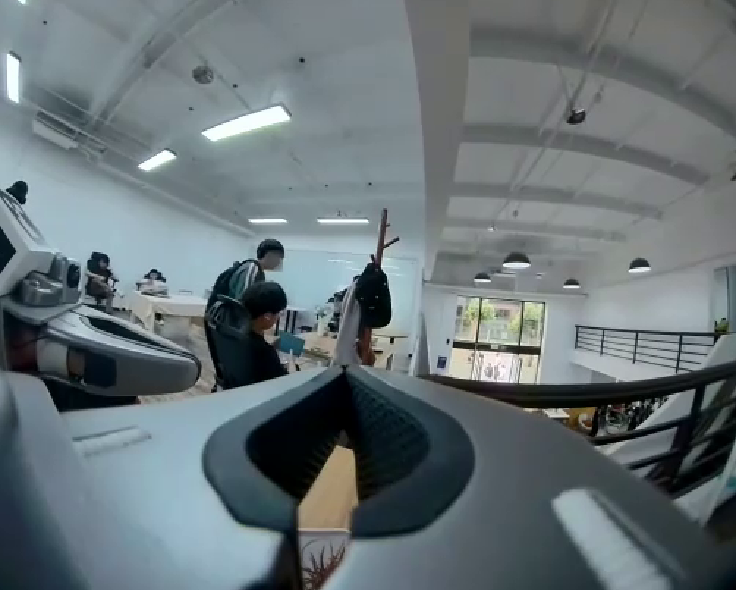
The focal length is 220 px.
Q: How far is point x=330, y=339 from point x=371, y=282? (in millimeters) Roughly is fine. Tell me briefly.
A: roughly 1605 millimeters
Q: Tell me the distance between the camera and point x=327, y=72. (in millimeters) Roughly is fine. Tell me briefly.
A: Close to 1663 millimeters.
Q: What's the depth of point x=317, y=74 in this frame? (in millimeters) Roughly is fine. Tell me briefly.
A: It's 1678 millimeters away.
